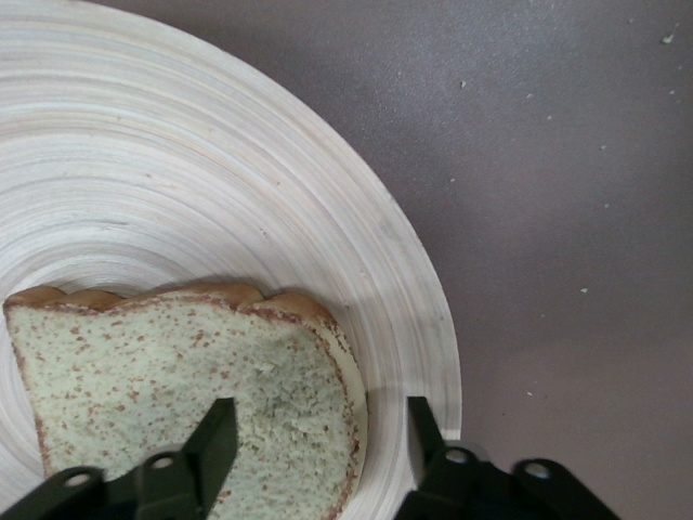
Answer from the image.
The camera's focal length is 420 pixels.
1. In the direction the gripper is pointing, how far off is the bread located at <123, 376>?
0.007 m.
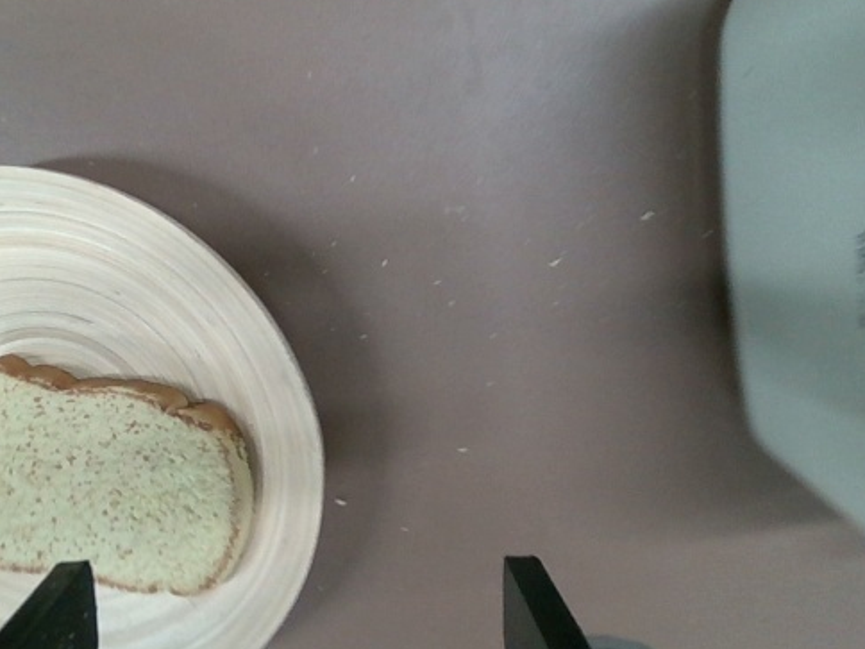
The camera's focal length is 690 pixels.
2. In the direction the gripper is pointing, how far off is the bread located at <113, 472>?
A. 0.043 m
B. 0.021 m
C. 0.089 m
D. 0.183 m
D
